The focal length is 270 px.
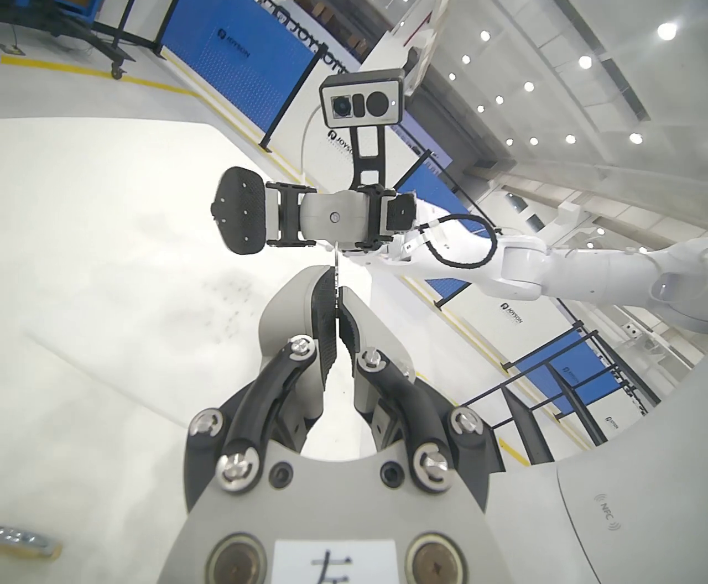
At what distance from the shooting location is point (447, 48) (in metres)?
4.771

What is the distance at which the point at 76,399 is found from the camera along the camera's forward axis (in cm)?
18.2

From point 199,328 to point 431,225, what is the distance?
27.2 centimetres

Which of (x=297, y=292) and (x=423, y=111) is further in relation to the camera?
(x=423, y=111)

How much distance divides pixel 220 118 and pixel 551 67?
4.778 m

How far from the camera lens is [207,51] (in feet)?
8.365

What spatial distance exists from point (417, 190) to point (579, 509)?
10.080ft

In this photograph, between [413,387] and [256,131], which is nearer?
[413,387]

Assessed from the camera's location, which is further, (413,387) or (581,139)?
(581,139)

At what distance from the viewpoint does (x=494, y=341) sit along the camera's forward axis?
377.0 centimetres

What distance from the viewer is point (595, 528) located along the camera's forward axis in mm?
248

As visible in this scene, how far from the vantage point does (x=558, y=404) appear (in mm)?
3964

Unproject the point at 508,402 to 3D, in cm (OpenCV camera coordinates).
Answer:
(116.5, 78.3, 182.4)

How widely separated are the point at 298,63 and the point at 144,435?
3.351 meters

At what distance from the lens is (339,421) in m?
0.357

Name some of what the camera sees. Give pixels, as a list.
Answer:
- key [337, 280]

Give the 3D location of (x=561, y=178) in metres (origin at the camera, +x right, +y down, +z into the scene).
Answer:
(4.091, -2.133, 4.735)

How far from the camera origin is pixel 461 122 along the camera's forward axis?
5.397m
